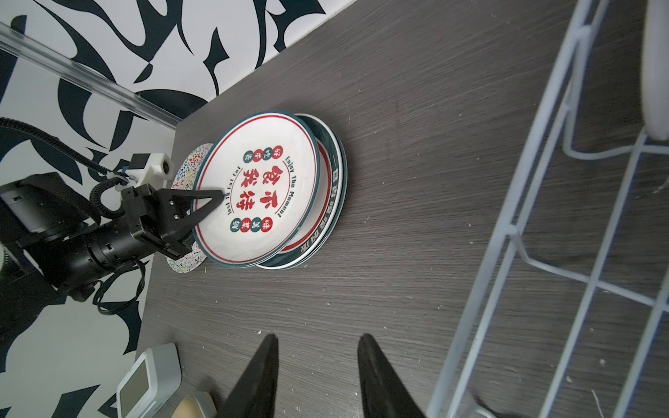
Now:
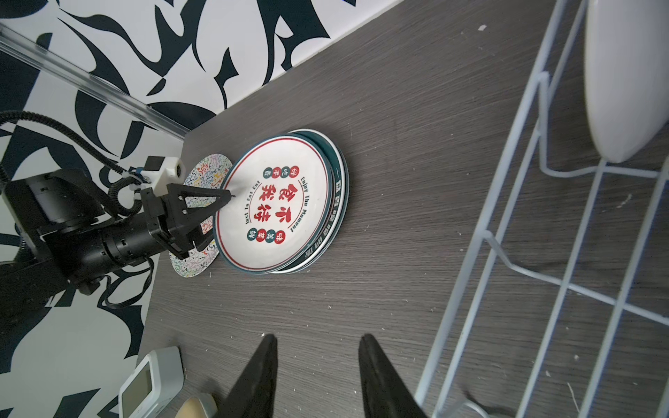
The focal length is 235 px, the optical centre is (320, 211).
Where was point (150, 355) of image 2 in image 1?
[146, 353]
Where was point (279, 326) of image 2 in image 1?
[276, 324]
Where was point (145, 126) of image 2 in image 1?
[134, 116]
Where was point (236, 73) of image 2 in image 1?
[227, 56]
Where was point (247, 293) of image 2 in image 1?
[243, 289]
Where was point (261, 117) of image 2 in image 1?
[254, 103]
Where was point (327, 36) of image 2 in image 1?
[322, 11]
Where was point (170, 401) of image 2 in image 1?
[168, 398]
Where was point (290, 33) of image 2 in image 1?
[282, 10]
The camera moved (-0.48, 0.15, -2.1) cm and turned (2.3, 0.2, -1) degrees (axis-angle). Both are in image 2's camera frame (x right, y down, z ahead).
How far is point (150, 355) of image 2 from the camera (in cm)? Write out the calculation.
Match in image 1: (146, 353)
Lens distortion: small, but non-square pixels can throw off triangulation
Depth ≈ 41.5 cm
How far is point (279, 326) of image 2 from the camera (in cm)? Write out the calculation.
Match in image 1: (276, 324)
Lens distortion: small, but non-square pixels can throw off triangulation
Depth ≈ 32.5 cm
